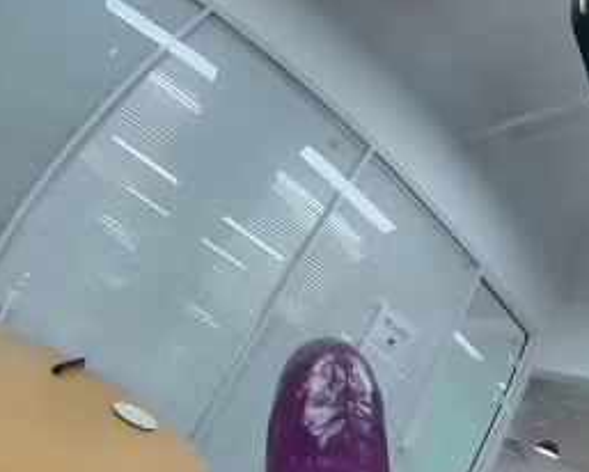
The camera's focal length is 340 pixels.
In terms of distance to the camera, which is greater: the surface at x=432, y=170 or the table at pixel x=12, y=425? surface at x=432, y=170
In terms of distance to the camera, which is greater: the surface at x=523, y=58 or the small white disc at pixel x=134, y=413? surface at x=523, y=58
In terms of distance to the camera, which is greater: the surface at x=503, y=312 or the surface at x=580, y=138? surface at x=503, y=312
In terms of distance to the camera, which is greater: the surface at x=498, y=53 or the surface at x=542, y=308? surface at x=542, y=308
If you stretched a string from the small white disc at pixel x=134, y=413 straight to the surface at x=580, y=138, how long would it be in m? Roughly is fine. 2.9
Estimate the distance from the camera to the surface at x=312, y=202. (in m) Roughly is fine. 1.8
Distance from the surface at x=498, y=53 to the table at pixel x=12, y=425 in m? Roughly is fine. 2.7
